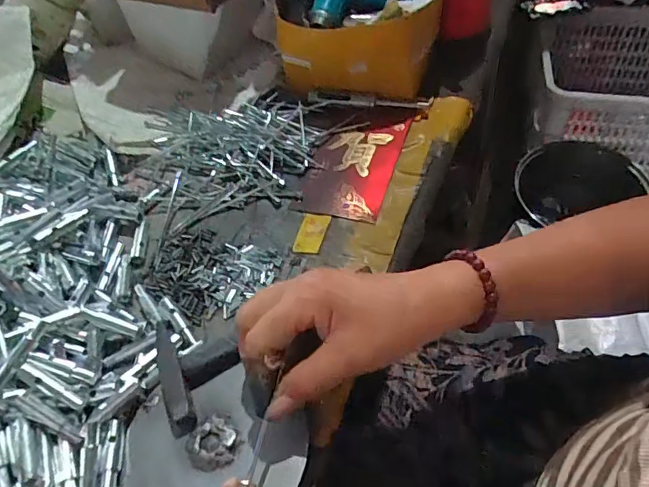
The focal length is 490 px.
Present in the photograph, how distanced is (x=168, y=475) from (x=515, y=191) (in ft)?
3.223

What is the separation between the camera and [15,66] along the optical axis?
0.613 meters

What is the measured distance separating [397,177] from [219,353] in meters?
0.230

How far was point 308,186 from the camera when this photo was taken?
0.487 metres

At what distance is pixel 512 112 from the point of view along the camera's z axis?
3.620ft

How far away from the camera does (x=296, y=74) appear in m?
0.576

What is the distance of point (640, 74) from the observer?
131.8cm

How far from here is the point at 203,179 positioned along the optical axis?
51.1 centimetres

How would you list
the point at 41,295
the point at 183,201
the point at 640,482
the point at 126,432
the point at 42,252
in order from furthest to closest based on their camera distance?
1. the point at 183,201
2. the point at 42,252
3. the point at 41,295
4. the point at 126,432
5. the point at 640,482

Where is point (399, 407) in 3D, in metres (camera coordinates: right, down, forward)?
(0.066, 0.142, 0.430)

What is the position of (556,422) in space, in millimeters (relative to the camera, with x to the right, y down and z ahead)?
(197, 152, 414)

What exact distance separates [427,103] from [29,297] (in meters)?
0.415

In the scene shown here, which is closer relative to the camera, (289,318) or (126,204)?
(289,318)

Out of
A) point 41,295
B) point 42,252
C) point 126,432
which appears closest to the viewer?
point 126,432

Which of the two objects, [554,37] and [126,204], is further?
[554,37]

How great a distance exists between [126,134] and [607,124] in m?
0.980

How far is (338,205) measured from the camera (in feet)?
1.512

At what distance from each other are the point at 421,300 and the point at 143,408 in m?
0.215

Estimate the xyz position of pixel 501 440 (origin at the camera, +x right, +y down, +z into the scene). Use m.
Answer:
(0.152, 0.168, 0.420)

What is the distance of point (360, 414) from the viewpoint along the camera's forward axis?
0.427 meters

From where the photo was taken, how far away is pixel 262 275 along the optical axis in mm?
426

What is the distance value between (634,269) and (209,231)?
14.10 inches

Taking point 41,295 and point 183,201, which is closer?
point 41,295
